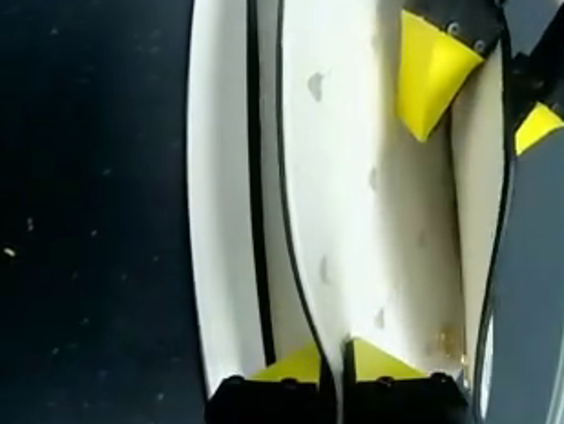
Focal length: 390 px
What distance is point (440, 21) from the camera at, in centimetres?
Answer:
9.5 cm or so.
Checking: how far is point (440, 21) from point (238, 342), in centimetres?
Answer:
About 12.5 cm apart.
Could you estimate how far point (247, 307) is from the camera, in centimetres?
Answer:
Maybe 13.6 cm.
Identify the one closer to the camera: point (457, 13) or point (238, 342).
Answer:
Point (457, 13) is nearer.
Which has more distance from the camera: point (444, 39) or point (241, 282)?
Answer:
Point (241, 282) is more distant.
How far does point (519, 262) lie from the point of view of this shot, in centimetres?
Answer:
It's roughly 28.0 cm from the lens.
